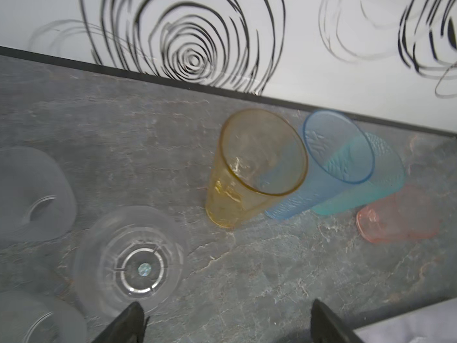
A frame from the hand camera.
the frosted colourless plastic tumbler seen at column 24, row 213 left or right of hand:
left
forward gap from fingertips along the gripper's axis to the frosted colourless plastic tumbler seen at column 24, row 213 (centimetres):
14.7
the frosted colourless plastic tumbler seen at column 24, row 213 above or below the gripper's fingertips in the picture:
above
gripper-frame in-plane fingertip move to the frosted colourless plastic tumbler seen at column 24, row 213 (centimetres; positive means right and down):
(-22.6, 4.6)
